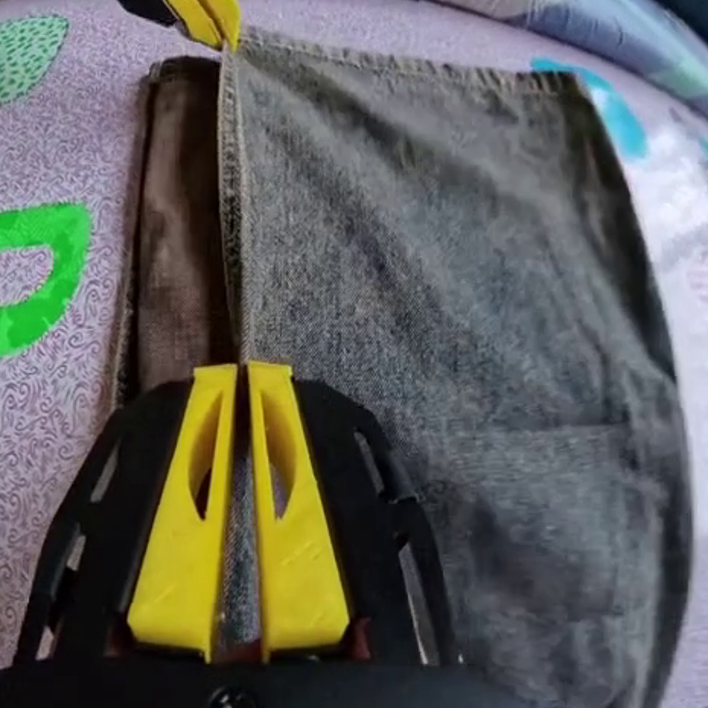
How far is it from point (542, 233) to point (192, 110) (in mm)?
226

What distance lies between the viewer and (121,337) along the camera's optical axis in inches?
6.98

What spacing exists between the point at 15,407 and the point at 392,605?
187mm

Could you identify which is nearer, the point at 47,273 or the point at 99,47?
the point at 47,273

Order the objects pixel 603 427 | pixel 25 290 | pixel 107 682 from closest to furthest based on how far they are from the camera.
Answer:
pixel 107 682
pixel 25 290
pixel 603 427

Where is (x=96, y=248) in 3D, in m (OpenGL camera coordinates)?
(-0.130, 0.057, -0.190)

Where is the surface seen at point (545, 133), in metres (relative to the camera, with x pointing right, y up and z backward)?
(0.155, 0.164, -0.297)

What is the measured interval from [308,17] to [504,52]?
0.18 m

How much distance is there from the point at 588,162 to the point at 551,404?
0.20 metres

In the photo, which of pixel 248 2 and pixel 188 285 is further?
pixel 248 2

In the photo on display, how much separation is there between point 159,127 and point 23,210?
9.5cm

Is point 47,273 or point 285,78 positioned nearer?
point 47,273

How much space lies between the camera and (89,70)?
23.0 cm

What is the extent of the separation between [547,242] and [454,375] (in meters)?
0.12

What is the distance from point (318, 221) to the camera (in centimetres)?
21.6

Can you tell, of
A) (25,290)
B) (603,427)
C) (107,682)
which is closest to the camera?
(107,682)

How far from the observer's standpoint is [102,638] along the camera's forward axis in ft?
0.15

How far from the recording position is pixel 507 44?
349 mm

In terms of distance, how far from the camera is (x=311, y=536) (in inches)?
2.85

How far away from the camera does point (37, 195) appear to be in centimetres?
19.1

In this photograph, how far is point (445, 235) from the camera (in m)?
0.24

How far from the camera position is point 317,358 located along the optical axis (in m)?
0.19

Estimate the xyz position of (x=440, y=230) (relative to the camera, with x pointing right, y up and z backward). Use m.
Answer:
(0.050, 0.068, -0.237)
